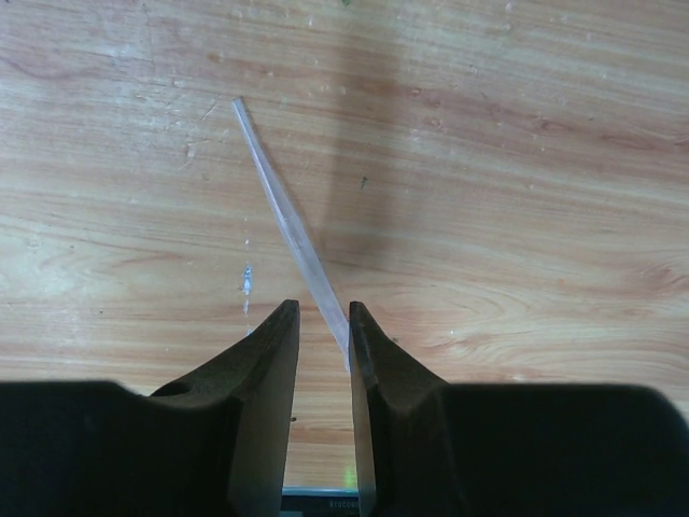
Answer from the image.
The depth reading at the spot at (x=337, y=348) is 192 mm.
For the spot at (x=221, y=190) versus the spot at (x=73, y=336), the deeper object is the spot at (x=73, y=336).
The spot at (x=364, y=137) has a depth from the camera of 131 mm.
